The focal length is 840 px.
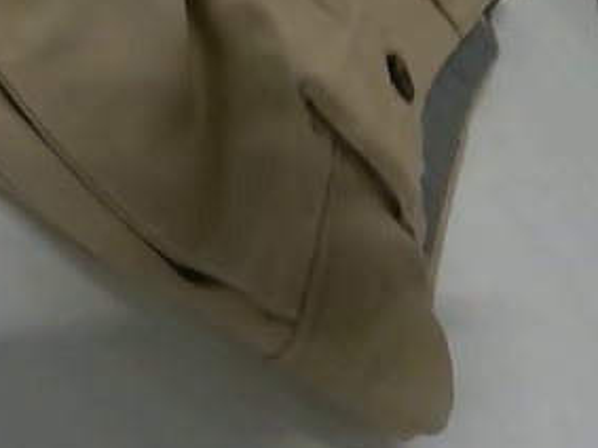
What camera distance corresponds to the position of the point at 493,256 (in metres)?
0.28

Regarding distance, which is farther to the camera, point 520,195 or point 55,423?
point 520,195

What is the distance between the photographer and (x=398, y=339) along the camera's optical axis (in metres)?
0.21

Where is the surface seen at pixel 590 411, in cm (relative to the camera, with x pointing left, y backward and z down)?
(-8.7, -25.2, 5.6)

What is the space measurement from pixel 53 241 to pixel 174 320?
3.1 centimetres

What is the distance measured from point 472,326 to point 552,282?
60 mm

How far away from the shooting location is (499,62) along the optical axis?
416mm

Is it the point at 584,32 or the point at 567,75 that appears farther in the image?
the point at 584,32

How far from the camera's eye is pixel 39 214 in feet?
0.59

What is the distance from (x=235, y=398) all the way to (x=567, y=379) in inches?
4.87

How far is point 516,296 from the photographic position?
273 millimetres

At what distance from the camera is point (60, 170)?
0.19 metres

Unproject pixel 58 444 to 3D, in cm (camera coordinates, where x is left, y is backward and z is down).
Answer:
(4.4, -14.8, 4.0)

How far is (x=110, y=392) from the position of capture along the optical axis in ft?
0.53

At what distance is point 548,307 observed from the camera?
0.915ft

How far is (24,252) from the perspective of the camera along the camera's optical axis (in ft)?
0.56

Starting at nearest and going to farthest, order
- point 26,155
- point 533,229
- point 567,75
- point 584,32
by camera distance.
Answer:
point 26,155 < point 533,229 < point 567,75 < point 584,32

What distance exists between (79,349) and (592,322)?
0.628 feet

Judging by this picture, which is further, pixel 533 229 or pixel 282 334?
pixel 533 229

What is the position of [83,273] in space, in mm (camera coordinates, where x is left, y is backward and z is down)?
(46, -176, 11)

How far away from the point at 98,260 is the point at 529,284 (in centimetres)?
15.9

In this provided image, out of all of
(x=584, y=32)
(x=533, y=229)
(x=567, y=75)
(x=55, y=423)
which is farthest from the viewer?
(x=584, y=32)

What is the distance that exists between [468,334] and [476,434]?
35mm
